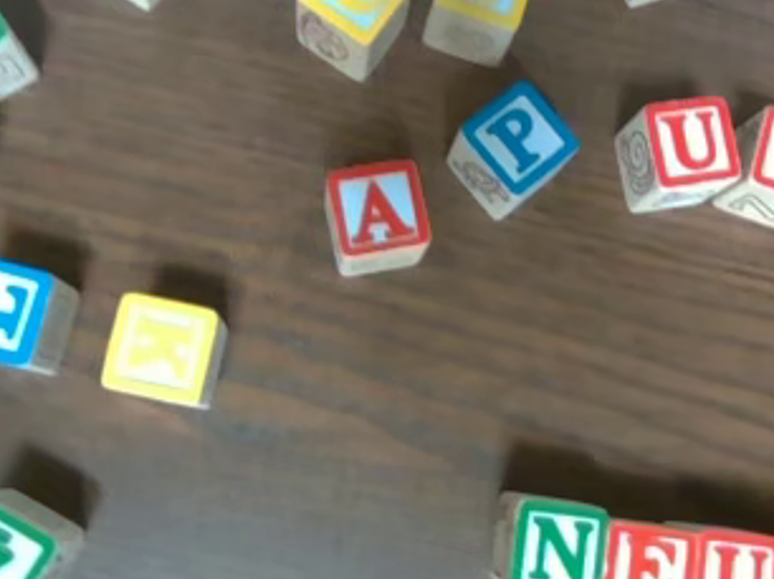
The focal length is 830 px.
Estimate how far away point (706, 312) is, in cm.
30.4
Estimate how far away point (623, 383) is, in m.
0.298
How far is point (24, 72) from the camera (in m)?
0.279
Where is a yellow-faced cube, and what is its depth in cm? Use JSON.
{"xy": [165, 357], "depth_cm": 25.2}
